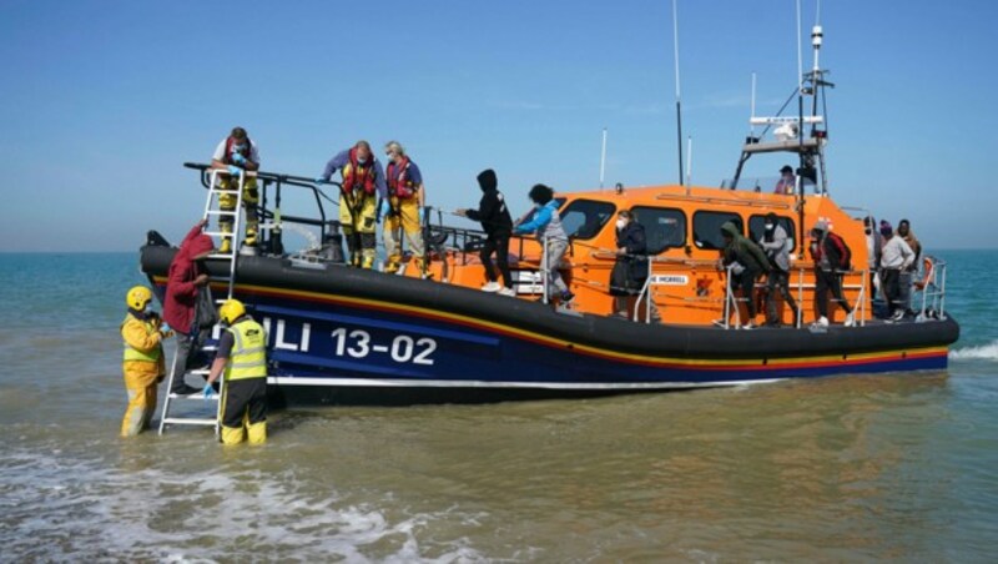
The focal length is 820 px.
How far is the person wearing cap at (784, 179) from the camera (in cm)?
959.0
